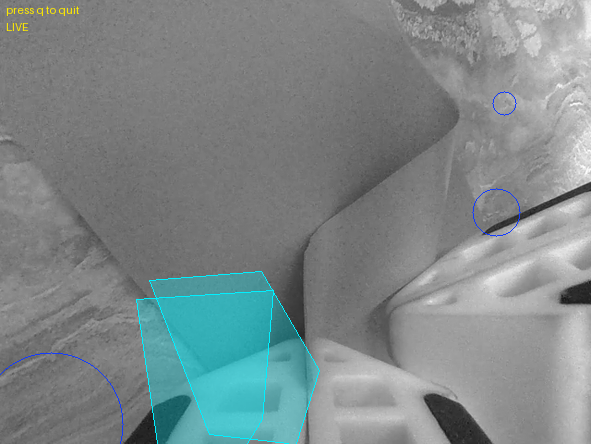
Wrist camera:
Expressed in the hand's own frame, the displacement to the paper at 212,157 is 0.021 m to the left, 0.050 m up and 0.009 m forward.
